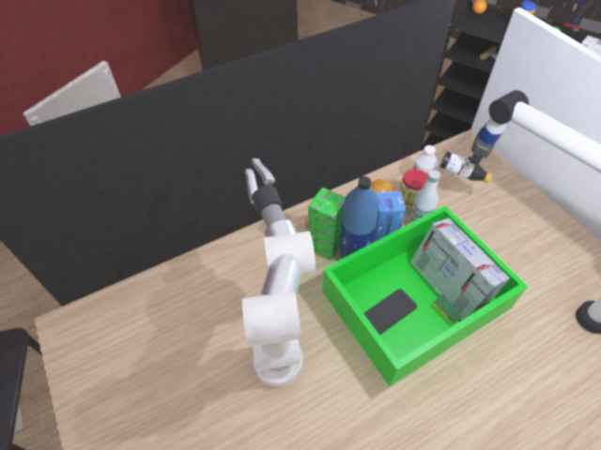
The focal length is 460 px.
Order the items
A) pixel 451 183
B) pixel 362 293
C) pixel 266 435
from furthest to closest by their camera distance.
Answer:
1. pixel 451 183
2. pixel 362 293
3. pixel 266 435

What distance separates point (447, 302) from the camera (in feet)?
3.940

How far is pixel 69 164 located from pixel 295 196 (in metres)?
0.834

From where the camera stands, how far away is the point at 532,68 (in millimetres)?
1338

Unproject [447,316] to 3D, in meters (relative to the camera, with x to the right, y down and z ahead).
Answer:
(0.377, 0.235, 1.185)

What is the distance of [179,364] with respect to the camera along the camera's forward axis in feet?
3.755

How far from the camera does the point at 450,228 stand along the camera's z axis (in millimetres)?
1185

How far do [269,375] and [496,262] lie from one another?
0.631 meters

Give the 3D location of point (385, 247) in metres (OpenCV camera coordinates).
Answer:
(0.228, 0.062, 1.239)

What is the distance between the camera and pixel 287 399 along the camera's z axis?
1088mm

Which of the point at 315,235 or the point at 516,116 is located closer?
the point at 516,116

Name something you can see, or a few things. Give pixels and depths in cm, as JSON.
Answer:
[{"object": "bottle", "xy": [359, 217], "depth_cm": 112.9}, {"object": "box", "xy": [326, 222], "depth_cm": 119.2}]

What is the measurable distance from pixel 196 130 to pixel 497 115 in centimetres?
80.7

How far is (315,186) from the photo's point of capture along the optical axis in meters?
1.818

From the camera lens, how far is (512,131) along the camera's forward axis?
150.2 centimetres

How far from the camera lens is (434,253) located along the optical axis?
120.6 centimetres

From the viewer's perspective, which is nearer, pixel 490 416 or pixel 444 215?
pixel 490 416

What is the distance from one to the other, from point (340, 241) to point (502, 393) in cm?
55.5
